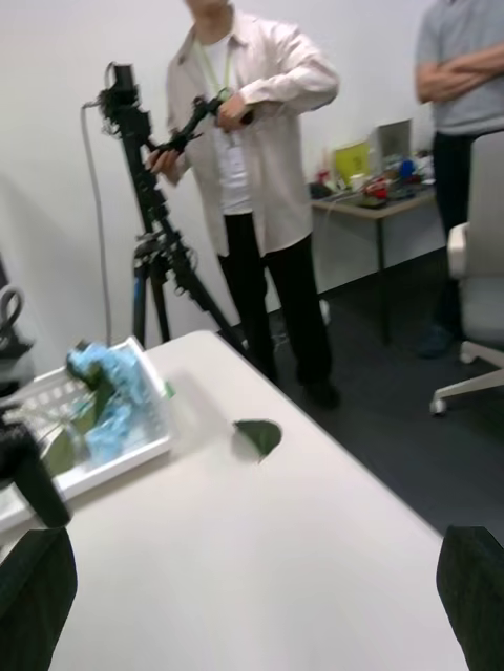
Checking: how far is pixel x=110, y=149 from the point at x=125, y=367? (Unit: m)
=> Somewhere around 1.74 meters.
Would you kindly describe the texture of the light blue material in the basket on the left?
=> It looks crumpled and ruffled, with many uneven folds.
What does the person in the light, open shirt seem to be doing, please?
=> Adjusting or handling a tripod-mounted rig
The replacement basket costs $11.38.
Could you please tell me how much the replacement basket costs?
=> $11.38
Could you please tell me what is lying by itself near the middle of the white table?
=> A green leaf
